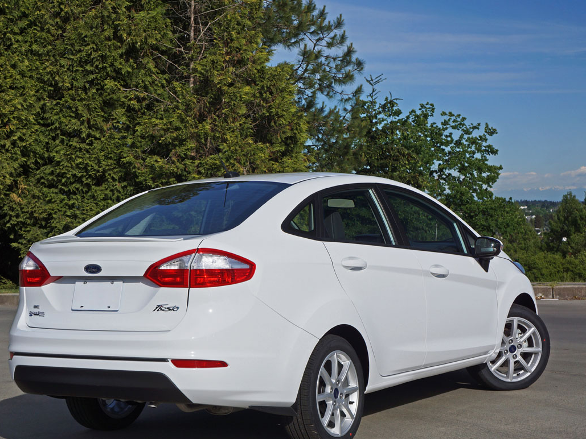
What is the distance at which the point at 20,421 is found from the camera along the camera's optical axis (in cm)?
602

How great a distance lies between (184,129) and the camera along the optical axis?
73.0 feet

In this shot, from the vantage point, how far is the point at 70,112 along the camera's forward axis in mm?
22950

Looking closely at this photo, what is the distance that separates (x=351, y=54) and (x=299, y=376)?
29722mm

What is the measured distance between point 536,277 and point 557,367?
40.0 metres

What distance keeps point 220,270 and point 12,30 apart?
68.9 feet

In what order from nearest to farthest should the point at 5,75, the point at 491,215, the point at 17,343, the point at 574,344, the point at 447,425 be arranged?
the point at 17,343, the point at 447,425, the point at 574,344, the point at 5,75, the point at 491,215

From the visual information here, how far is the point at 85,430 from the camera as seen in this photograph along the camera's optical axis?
568 cm

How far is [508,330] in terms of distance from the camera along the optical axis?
6.98 meters

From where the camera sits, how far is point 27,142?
73.6 feet

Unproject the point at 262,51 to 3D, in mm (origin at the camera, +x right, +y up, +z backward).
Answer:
(-909, 5055, -24419)

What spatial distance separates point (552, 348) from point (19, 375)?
682 cm

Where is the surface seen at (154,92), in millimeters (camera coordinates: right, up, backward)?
(-4049, 3692, -23582)

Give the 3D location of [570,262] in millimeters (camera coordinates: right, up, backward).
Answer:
(16978, -2637, -50089)

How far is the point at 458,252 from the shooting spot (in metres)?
6.38

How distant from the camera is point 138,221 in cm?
519

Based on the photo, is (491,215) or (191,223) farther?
(491,215)

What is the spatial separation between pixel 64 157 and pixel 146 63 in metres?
3.56

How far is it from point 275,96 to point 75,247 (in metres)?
20.8

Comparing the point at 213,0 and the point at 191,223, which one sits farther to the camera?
the point at 213,0

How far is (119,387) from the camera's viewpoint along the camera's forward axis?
433 cm

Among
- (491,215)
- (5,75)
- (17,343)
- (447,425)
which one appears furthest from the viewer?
(491,215)

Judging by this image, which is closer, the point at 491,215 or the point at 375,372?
the point at 375,372
